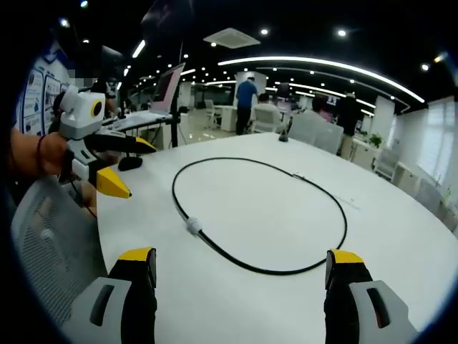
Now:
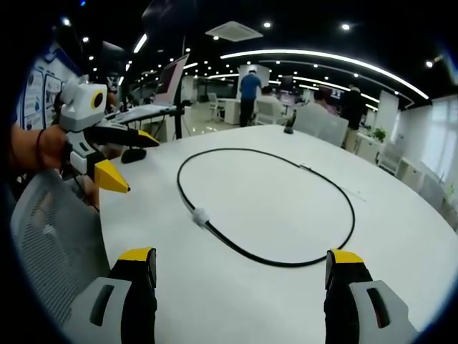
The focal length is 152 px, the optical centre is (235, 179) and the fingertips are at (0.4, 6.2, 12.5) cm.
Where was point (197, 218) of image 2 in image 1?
[190, 227]
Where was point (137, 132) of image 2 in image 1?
[134, 139]
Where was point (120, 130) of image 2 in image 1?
[118, 137]
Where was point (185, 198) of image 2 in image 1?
[179, 206]
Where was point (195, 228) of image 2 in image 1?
[189, 237]
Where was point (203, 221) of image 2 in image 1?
[196, 230]
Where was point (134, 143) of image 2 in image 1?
[131, 150]
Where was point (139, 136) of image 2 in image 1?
[137, 143]
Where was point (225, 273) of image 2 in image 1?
[218, 280]
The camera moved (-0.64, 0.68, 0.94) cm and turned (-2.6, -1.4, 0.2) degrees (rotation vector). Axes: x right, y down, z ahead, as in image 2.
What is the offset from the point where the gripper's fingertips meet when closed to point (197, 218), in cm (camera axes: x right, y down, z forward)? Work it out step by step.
Same point in image 1: (190, 227)
Lens distortion: small
Corrected for the turn = (190, 227) rotated by (2.6, 1.4, -0.2) degrees = (195, 219)
Disparity in x = 195 - 197 = -2 px, too small to triangulate
Estimated depth ~ 25.7 cm
Right of the camera ~ -6.8 cm
Down from the camera ~ 6.9 cm
Offset = (right, down, depth) - fingertips = (-6.8, 6.9, 25.7) - (0.4, 6.2, 12.5) = (-7.2, 0.7, 13.2) cm
Between the fingers? no
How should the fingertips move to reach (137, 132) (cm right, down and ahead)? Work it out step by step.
Same point in image 1: (134, 139)
Lens distortion: too large to triangulate
Estimated depth ~ 22.9 cm
Right of the camera ~ -18.3 cm
Down from the camera ~ -8.7 cm
Offset = (right, down, depth) - fingertips = (-18.3, -8.7, 22.9) - (0.4, 6.2, 12.5) = (-18.7, -14.9, 10.4) cm
Between the fingers? no
